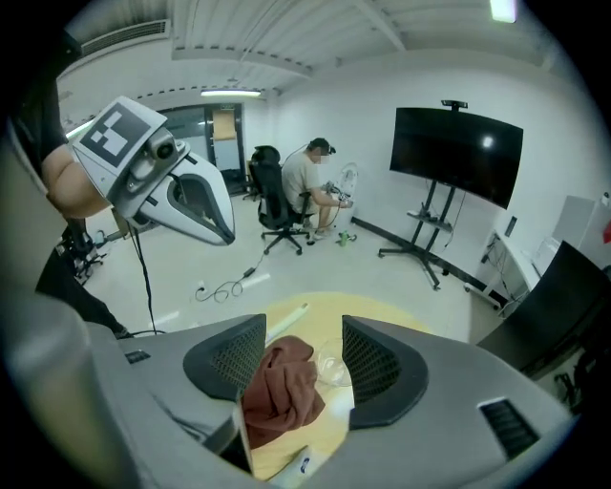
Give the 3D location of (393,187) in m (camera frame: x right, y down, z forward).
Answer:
(1.940, -1.176, 2.547)

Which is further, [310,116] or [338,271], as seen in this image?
[310,116]

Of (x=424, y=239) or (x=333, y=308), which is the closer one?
(x=333, y=308)

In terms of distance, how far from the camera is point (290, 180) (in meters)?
2.023

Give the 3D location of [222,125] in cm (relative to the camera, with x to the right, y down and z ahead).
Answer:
(-333.2, -519.0, 477.0)

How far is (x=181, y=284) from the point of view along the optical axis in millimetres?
1702

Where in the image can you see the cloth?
(280, 387)

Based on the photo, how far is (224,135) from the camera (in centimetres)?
501.4

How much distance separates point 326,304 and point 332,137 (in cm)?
417.7

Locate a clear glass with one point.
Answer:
[330, 368]

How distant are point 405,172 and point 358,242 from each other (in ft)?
5.164

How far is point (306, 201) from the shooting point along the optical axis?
218.2 cm

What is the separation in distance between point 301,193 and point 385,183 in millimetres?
1947

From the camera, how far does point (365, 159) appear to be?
9.233 ft

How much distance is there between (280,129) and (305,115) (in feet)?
5.062

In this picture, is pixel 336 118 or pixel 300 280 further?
pixel 336 118

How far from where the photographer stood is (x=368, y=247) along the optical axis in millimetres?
2714

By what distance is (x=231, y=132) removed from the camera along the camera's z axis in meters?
5.062

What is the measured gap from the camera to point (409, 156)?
1659mm
